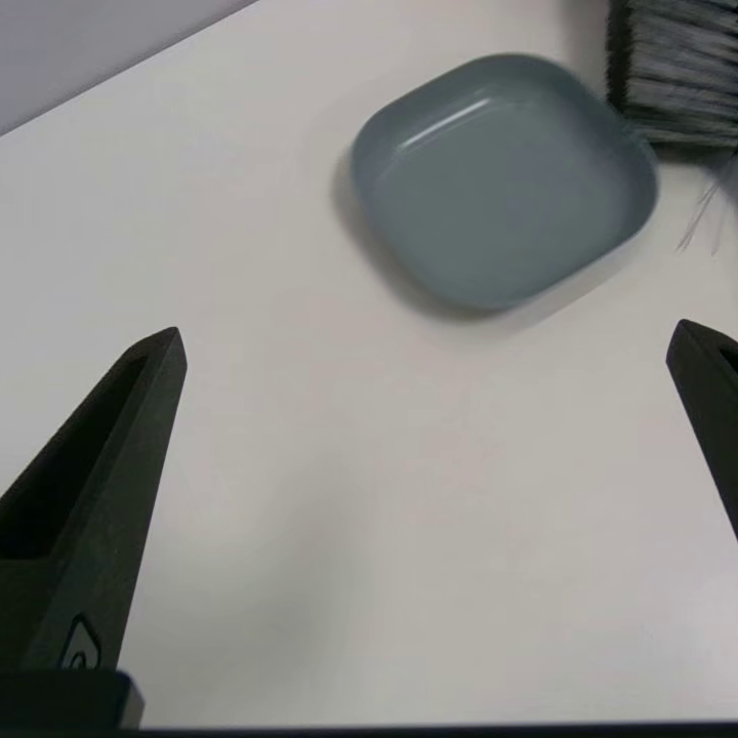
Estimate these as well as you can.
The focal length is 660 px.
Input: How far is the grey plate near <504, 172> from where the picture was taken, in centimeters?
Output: 35.0 cm
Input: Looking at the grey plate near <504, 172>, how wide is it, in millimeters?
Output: 136 mm
